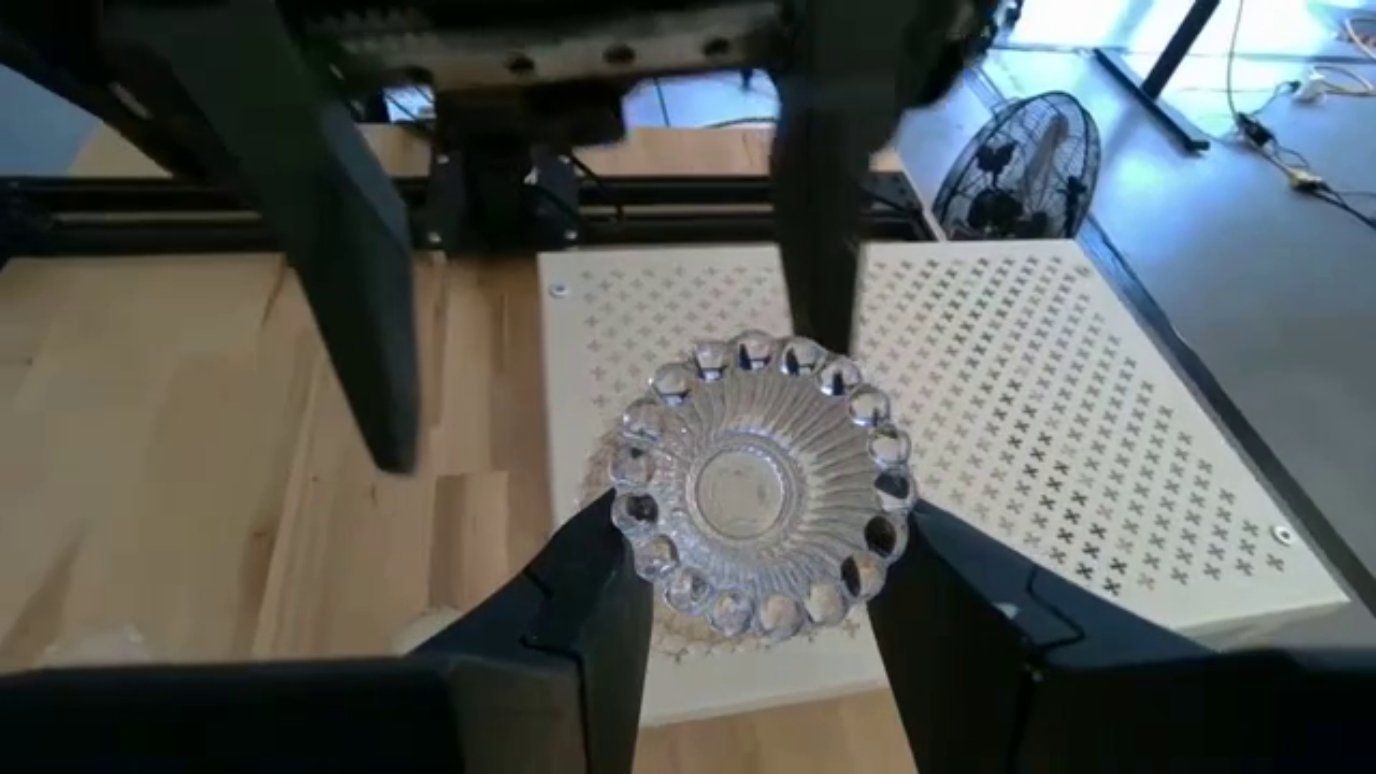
**Question:** For this image, determine the depth of the round holder at (766,491).
**Answer:** ~89 mm

**Question:** Would the round holder at (766,491) make it through a 64 mm-wide passage?
**Answer:** Yes

